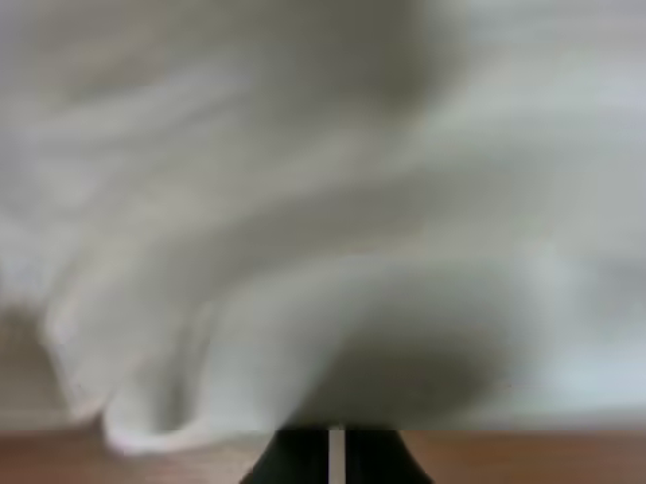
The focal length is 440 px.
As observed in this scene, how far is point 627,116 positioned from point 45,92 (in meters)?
0.13

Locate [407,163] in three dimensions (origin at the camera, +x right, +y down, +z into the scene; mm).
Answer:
(17, -16, 88)

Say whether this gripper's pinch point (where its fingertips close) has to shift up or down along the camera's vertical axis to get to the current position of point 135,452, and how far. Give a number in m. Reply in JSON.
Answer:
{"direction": "down", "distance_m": 0.024}

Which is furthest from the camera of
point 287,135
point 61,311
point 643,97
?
point 61,311

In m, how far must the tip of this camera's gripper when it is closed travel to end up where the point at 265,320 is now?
0.02

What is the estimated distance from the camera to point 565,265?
8.2 centimetres

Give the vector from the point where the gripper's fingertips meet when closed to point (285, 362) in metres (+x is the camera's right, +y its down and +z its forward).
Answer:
(-0.012, -0.006, 0.007)

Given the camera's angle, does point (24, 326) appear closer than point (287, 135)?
No

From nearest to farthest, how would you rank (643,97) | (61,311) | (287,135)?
1. (643,97)
2. (287,135)
3. (61,311)

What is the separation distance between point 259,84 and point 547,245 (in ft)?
0.22

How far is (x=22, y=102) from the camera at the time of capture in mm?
113

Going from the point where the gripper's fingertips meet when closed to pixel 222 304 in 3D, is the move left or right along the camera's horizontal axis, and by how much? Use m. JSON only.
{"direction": "left", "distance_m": 0.027}

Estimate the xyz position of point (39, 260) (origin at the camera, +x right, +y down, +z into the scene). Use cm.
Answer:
(-7.6, 0.5, 12.0)

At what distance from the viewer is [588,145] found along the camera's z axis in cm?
7.8

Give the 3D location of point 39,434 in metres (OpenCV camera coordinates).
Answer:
(-0.085, 0.058, 0.133)

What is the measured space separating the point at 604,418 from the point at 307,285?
6.5cm

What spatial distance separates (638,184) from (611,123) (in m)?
0.01

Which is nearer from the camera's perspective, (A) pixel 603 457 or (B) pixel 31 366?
(A) pixel 603 457

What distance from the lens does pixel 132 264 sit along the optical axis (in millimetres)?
112

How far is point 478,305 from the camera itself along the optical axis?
8.7 centimetres

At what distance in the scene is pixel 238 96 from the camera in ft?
0.32

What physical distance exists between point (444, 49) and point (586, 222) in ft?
0.14

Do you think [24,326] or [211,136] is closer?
[211,136]

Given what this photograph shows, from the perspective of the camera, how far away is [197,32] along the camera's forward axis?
0.10 metres

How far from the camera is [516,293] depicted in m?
0.09

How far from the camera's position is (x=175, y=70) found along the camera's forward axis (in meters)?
0.10
